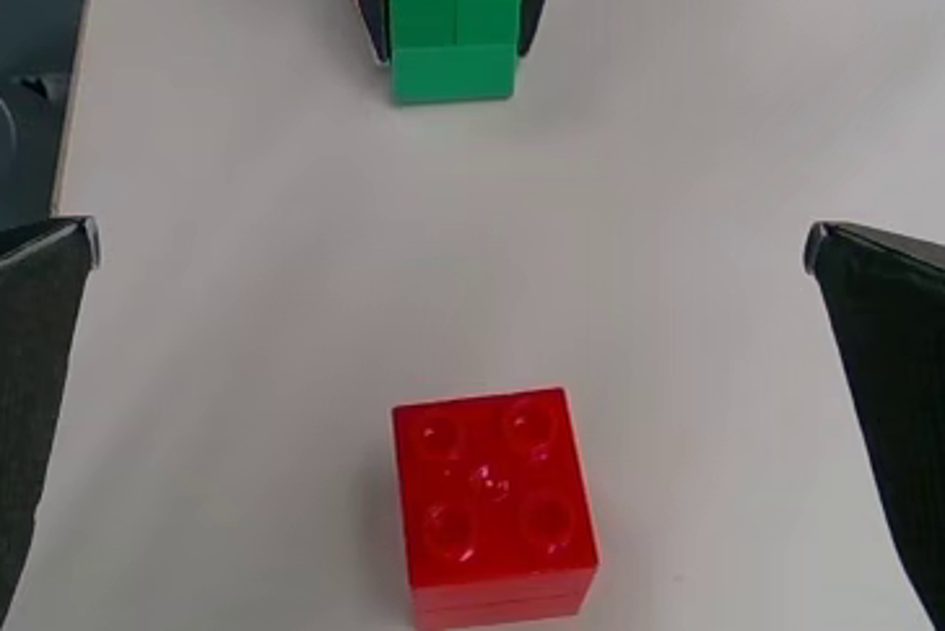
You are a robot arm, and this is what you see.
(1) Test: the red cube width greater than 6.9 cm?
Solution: no
